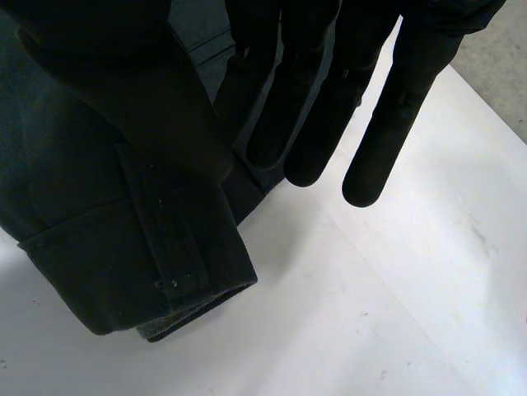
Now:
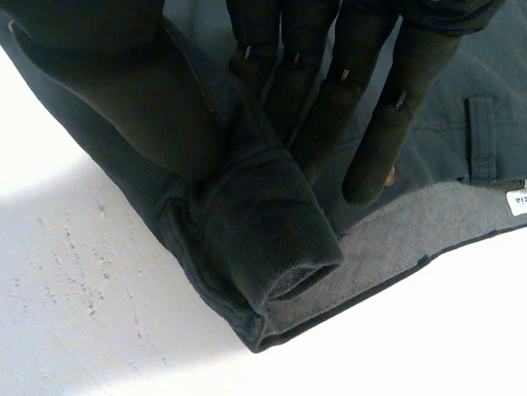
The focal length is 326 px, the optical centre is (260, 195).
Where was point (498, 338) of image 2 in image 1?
[381, 358]
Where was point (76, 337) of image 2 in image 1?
out of view
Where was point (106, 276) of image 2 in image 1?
out of view
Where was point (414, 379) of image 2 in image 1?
out of view
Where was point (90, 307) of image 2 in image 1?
out of view
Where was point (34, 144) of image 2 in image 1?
out of view
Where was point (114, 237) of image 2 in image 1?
out of view
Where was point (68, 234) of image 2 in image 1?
out of view
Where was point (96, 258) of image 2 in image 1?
out of view
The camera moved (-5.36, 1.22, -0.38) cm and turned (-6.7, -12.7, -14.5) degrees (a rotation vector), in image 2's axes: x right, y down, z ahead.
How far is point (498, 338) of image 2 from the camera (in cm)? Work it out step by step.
Same point in image 1: (381, 358)
Lens distortion: small
Without the rotation = (381, 358) rotated by (6.7, 12.7, 14.5) degrees = (417, 361)
Shift in x = 417 − 498 = -81 px
Pixels from centre = 417 − 260 = 157 px
Depth = (focal length × move right − pixels from centre × move ahead) / shift = (326 × (-5.36) − 157 × (-0.38)) / (-81) = (-1747.36 − (-59.66)) / (-81) = -1687.7 / (-81) = 20.8 cm
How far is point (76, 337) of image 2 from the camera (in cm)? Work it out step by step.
Same point in image 1: out of view, so can't triangulate
Depth ≈ 15.3 cm
